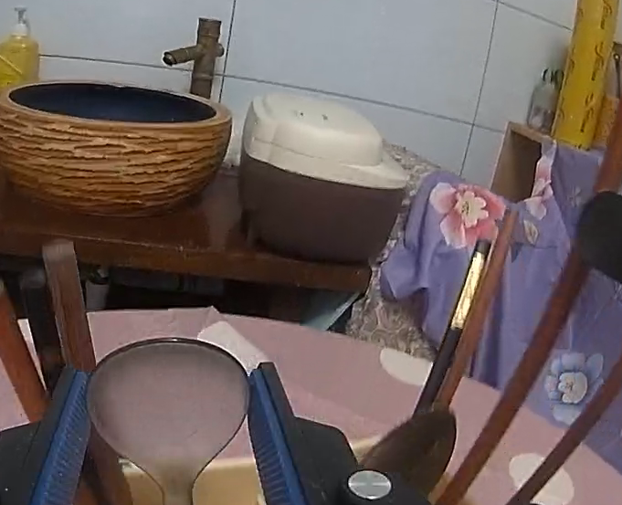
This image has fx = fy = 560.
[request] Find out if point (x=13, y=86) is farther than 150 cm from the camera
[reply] No.
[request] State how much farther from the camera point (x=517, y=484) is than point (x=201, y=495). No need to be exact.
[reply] 24 cm.
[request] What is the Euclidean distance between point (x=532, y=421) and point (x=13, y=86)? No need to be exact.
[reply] 88 cm.
